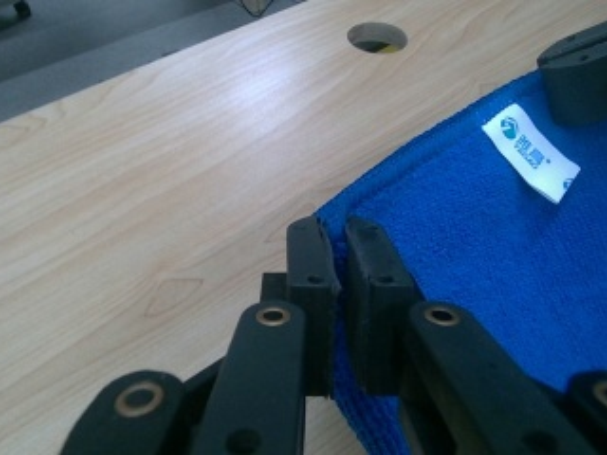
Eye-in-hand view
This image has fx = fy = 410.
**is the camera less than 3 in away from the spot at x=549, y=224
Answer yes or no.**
no

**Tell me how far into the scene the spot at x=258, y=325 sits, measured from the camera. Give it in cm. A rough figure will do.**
7 cm.

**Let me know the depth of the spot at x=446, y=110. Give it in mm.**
Approximately 286 mm.

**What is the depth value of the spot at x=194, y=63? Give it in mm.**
312 mm.

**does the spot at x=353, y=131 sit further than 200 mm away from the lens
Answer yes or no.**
yes

